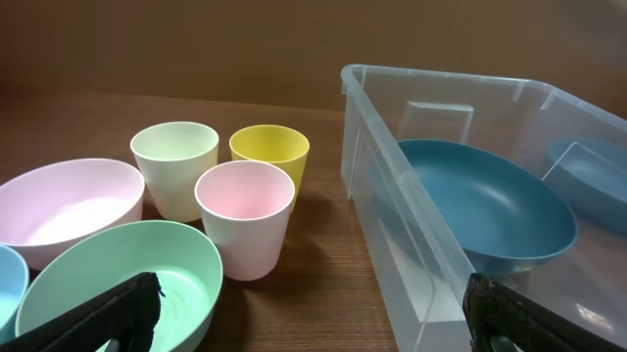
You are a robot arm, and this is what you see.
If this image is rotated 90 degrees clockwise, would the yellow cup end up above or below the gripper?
above
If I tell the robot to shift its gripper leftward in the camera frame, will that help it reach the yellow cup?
yes
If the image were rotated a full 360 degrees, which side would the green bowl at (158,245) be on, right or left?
left
